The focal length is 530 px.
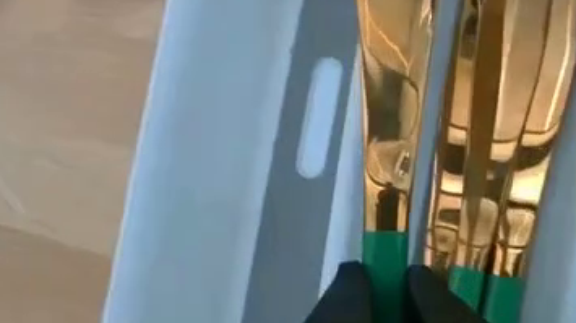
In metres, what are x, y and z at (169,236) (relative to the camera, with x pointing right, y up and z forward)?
(-0.036, -0.023, 0.164)

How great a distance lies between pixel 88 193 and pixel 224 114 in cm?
9.8

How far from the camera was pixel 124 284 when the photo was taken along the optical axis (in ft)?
0.509

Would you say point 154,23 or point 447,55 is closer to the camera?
point 447,55

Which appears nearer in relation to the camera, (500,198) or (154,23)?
(500,198)

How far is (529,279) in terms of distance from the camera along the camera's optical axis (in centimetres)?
13.9

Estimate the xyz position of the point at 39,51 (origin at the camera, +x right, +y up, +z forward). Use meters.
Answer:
(-0.121, 0.053, 0.273)

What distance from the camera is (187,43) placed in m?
0.166

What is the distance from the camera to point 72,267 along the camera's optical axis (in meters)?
0.238

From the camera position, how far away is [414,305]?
0.083 metres

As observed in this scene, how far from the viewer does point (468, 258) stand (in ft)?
0.477

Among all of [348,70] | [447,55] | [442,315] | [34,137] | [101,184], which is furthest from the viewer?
[34,137]

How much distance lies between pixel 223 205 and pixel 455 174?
0.076 meters

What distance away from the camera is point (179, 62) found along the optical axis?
0.538 feet

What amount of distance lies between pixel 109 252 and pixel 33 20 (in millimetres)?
131

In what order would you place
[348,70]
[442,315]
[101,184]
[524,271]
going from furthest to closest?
[101,184]
[348,70]
[524,271]
[442,315]

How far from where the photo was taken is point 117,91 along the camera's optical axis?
0.797ft

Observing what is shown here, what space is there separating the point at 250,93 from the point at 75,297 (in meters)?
0.125

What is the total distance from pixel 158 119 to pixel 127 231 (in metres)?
0.034

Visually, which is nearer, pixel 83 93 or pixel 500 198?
pixel 500 198

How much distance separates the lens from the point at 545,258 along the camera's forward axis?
5.42 inches

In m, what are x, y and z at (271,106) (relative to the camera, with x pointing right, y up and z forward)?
(-0.005, 0.019, 0.190)

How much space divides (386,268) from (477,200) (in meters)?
0.061
